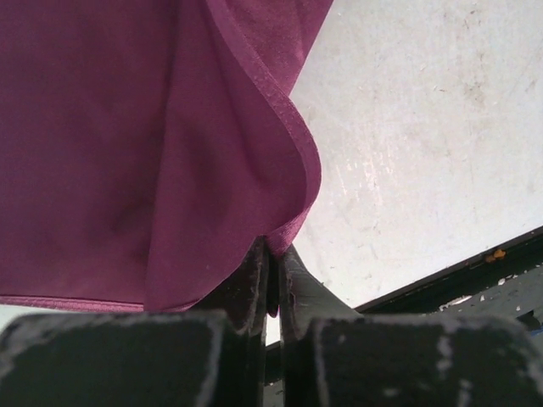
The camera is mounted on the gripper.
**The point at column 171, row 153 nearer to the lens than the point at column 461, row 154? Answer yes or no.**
Yes.

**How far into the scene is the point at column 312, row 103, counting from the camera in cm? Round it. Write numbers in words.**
Eighteen centimetres.

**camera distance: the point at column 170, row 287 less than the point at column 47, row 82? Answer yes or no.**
No.

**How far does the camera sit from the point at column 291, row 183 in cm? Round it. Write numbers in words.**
Seventeen centimetres.

